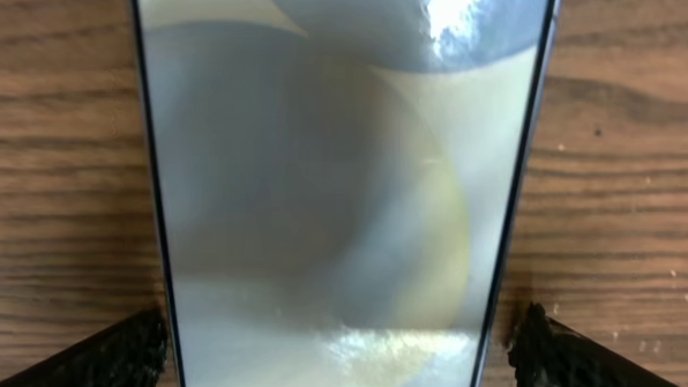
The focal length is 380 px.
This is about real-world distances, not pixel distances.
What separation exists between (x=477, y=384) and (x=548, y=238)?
0.046 m

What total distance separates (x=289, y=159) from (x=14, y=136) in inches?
2.30

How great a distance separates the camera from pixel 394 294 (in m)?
0.092

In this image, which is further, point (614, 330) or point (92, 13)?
point (614, 330)

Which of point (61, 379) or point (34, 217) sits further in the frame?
point (34, 217)

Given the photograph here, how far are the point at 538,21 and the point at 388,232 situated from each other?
53mm

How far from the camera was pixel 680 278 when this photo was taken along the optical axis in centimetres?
9.4

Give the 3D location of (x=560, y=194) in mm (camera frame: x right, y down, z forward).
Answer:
(50, 0, 86)

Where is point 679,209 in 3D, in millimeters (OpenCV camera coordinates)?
(80, 4, 88)

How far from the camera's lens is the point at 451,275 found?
3.60 inches

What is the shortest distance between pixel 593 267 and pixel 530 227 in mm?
21

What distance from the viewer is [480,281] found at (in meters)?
0.092

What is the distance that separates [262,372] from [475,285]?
0.197 ft

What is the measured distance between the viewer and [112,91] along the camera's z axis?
77mm

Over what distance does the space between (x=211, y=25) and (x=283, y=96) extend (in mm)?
19

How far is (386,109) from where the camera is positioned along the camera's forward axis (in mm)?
78

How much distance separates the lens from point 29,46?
7.4 centimetres

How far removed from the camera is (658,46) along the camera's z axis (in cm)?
7.6

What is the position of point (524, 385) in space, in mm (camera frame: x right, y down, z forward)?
(47, 49, 95)

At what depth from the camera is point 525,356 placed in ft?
0.310

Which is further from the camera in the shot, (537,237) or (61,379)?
(537,237)
